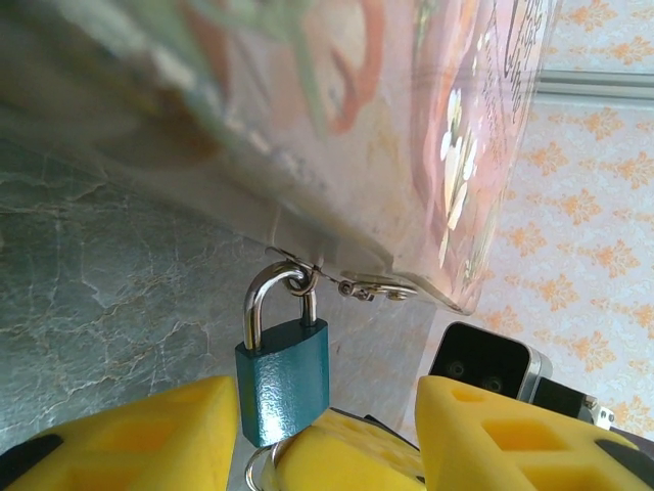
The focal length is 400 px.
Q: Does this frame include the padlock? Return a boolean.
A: True
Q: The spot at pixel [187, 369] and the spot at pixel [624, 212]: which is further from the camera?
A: spot at pixel [624, 212]
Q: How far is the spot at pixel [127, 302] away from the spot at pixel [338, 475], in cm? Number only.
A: 7.8
